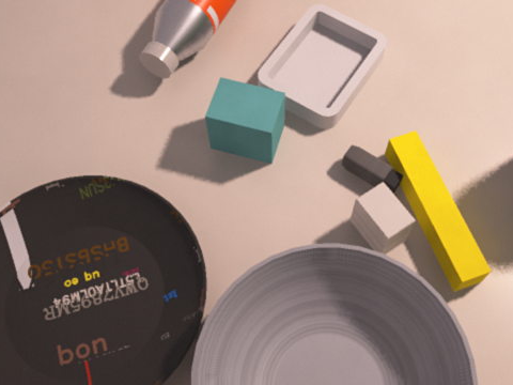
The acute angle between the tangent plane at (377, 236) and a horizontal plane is 89 degrees.
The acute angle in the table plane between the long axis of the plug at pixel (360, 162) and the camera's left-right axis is 36 degrees.
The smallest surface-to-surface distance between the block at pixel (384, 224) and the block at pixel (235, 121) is 7.9 cm.
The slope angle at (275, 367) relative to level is 7 degrees.
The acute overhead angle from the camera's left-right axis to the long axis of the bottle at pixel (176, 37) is 63 degrees.
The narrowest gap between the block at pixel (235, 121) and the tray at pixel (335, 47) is 1.4 cm.
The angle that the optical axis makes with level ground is 64 degrees.
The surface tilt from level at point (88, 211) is 31 degrees.
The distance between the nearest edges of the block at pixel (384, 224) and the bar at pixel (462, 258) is 1.6 cm.
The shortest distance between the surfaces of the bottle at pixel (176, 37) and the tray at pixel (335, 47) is 5.3 cm.
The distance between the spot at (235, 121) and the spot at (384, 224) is 13.4 cm.
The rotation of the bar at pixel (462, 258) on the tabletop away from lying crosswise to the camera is 71 degrees.
